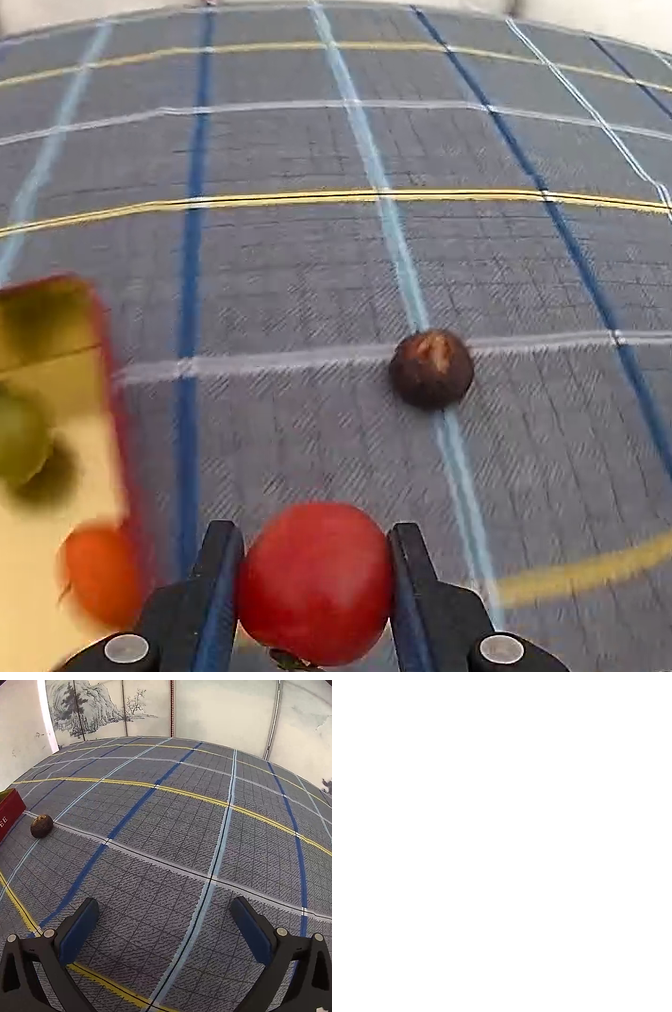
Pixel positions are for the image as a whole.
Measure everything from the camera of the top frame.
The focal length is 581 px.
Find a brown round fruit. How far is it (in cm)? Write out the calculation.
Position in the image: (433, 368)
Edges: (388, 370), (474, 370)
Size in the image = 474 − 388 = 86 px
True size ≈ 3.5 cm
Distance = focal length × true size ÷ size in the image = 581 × 3.5 ÷ 86 = 23.6 cm
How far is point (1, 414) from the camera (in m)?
0.19
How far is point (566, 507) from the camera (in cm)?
21.4
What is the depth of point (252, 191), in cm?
31.2
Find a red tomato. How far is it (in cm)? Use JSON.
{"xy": [315, 584], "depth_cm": 9.9}
